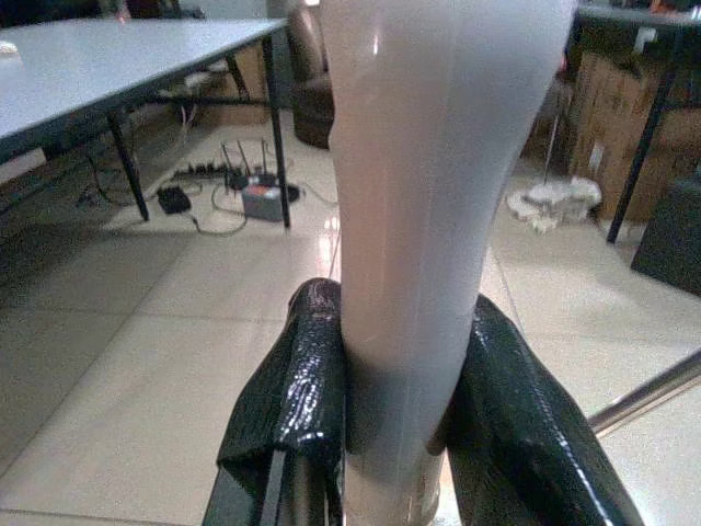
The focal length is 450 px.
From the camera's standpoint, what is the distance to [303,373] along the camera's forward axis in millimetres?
61

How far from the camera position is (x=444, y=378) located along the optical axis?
7.0cm

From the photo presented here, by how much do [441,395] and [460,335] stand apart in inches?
0.48

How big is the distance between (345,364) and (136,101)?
71.3cm

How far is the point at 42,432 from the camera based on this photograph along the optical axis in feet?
2.85

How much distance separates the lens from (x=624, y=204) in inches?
52.33

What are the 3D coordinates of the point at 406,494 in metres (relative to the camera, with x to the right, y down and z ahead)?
(0.010, 0.044, 0.085)

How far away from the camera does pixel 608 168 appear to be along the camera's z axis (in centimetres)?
146.5

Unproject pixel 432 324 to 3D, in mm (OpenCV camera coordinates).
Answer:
(11, 8, 62)

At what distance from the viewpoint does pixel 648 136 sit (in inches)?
48.25

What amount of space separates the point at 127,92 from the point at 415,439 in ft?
2.29

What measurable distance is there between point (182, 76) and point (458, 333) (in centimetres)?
82.9

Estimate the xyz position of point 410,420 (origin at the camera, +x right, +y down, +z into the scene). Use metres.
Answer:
(0.009, 0.025, 0.071)

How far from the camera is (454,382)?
0.243 ft

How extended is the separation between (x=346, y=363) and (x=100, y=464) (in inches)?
37.79

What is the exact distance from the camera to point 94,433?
866mm

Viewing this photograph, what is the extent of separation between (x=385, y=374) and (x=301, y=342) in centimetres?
1.3

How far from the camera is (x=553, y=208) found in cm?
149.7

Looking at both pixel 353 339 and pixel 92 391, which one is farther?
pixel 92 391

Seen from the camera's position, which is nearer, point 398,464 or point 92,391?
point 398,464
